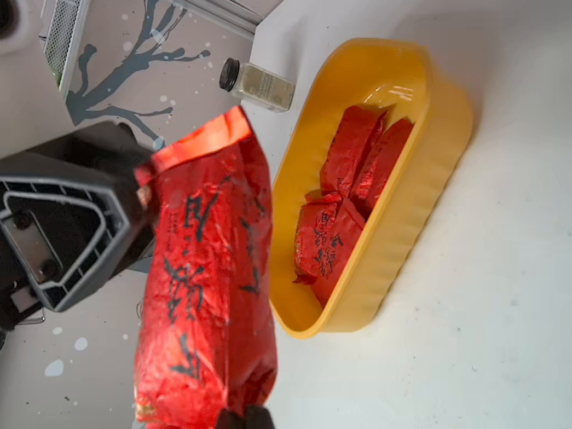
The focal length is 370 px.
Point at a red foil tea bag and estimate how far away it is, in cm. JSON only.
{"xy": [207, 361], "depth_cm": 9.4}
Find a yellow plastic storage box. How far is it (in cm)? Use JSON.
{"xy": [382, 74], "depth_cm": 35.7}
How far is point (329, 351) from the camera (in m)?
0.38
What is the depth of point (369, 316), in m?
0.32
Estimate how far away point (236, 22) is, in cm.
79.3
